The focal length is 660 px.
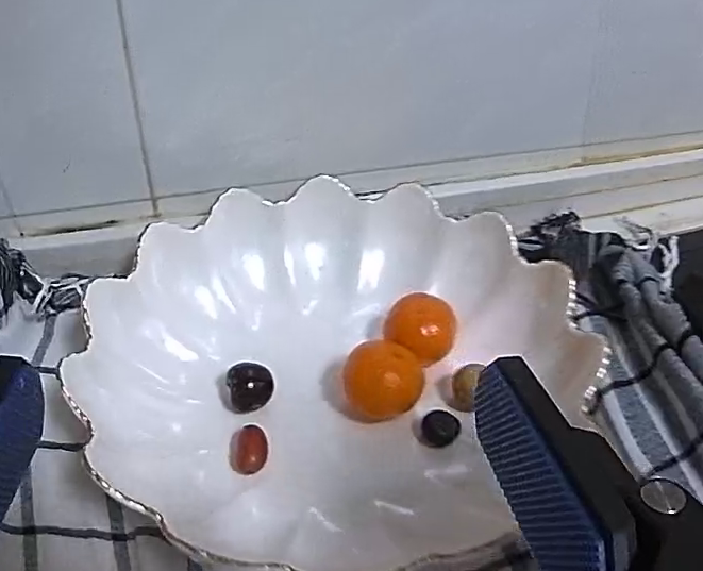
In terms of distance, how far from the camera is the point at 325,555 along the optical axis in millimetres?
293

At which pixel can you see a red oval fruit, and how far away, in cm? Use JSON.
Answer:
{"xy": [251, 450], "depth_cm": 34.0}

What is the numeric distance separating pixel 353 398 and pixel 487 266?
0.130 m

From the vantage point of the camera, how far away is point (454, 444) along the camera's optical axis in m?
0.357

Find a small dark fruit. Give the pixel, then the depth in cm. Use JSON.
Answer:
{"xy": [441, 430], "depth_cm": 35.3}

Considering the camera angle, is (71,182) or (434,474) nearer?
(434,474)

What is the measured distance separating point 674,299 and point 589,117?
7.00 inches

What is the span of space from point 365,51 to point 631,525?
0.384 m

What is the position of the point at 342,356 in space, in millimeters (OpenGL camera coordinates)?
(-5, -45, -411)

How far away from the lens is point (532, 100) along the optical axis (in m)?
0.469

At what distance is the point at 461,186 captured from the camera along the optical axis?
0.496 m

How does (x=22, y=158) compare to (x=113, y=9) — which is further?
(x=22, y=158)

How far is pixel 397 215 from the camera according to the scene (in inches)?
17.62

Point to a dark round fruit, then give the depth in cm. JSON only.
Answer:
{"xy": [251, 384], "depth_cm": 36.4}

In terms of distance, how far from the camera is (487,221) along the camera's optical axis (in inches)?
16.56

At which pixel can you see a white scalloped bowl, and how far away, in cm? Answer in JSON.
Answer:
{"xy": [158, 318], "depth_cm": 38.5}

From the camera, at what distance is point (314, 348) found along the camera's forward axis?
0.414 metres

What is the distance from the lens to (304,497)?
0.334 metres

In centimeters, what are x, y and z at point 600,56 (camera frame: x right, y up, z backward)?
(19.7, 16.8, -45.8)

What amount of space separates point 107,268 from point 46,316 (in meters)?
0.058

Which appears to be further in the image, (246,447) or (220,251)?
(220,251)
